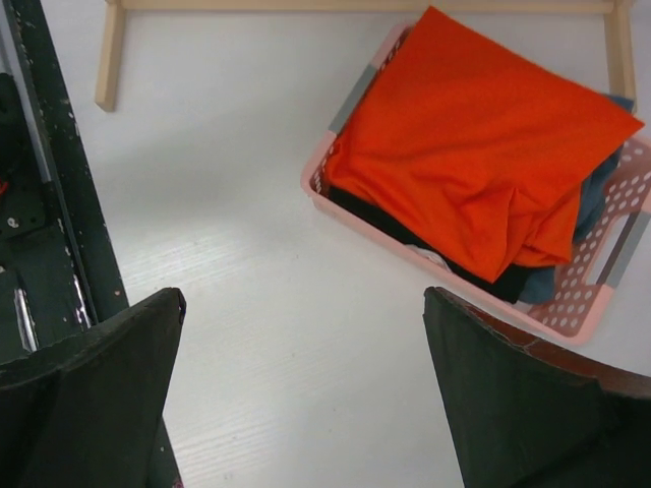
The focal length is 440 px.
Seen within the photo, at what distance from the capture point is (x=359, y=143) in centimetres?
43.6

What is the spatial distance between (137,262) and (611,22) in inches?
24.05

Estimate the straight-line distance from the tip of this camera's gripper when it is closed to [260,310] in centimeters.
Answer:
33.3

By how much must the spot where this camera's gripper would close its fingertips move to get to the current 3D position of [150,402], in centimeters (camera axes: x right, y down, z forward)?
(-3.9, 2.6, -3.3)

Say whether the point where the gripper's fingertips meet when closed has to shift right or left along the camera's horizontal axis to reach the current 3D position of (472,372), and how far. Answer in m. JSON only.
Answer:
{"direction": "right", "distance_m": 0.044}

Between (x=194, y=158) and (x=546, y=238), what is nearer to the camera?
(x=546, y=238)

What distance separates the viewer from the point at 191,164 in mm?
497

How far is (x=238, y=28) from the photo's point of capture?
52.4 centimetres

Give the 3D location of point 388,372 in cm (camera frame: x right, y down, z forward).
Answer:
(6.5, 13.5, 46.3)

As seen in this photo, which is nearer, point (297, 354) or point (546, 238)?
point (546, 238)

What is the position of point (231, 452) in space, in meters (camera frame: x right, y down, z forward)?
(-0.098, 0.216, 0.447)

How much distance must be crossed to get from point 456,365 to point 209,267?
0.39 m

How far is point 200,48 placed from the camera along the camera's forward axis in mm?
520

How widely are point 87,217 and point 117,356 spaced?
18.01 inches

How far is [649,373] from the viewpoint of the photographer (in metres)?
0.47

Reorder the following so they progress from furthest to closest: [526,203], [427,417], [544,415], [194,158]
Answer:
[194,158] > [427,417] > [526,203] > [544,415]

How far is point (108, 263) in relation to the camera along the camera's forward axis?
48.3cm

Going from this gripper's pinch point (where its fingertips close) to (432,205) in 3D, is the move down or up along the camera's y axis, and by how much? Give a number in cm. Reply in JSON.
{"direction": "up", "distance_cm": 5.1}

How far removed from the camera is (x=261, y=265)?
0.48 metres

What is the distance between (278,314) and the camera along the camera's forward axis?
1.545 feet

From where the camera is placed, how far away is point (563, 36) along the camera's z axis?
53.0 centimetres

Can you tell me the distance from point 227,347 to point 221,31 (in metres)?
0.37

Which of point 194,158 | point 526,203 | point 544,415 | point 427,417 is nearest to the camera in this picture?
point 544,415

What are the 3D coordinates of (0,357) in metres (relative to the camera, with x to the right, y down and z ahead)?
(-0.349, 0.122, 0.453)

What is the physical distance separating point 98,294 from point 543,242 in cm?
46.6

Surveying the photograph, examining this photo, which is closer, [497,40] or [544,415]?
[544,415]

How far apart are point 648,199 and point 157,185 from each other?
1.626 feet
